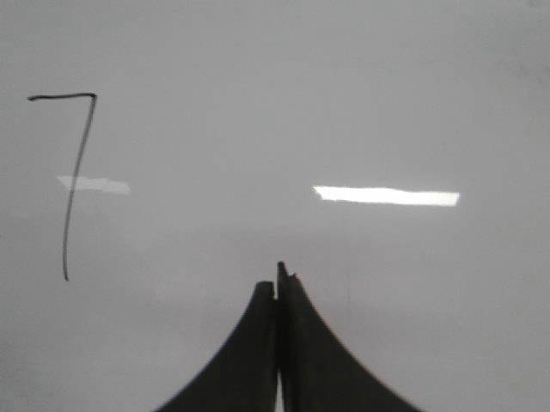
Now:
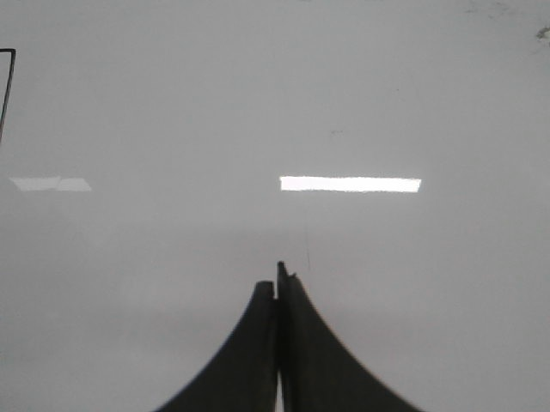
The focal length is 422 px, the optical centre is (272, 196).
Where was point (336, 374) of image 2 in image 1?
on the gripper
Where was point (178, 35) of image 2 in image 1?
[239, 84]
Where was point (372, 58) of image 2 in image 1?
[422, 111]
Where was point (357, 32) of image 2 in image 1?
[408, 85]
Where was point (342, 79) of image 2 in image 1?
[391, 129]
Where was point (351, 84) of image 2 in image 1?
[400, 135]
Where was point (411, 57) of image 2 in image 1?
[460, 111]
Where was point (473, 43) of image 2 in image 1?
[523, 100]
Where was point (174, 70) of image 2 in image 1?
[233, 116]
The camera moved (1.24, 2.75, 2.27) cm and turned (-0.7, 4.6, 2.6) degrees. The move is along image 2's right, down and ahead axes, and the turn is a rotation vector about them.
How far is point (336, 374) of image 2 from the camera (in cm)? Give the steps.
Same point in image 1: it moves with the camera, so can't triangulate
Depth ≈ 7.1 cm
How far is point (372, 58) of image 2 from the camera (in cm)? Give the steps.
Same point in image 1: (422, 111)
Lens distortion: small
With the camera's turn undone = (422, 111) rotated by (0.7, -4.6, -2.6) degrees = (381, 102)
Shift in y = 102 - 58 = 44 px
Pixels from centre = 102 - 196 = -94 px
Depth = (focal length * move down - pixels from centre * move ahead) / shift = (422 * 2.75 - (-94) * 2.27) / 44 = (1160.5 - (-213.38)) / 44 = 1373.88 / 44 = 31.2 cm
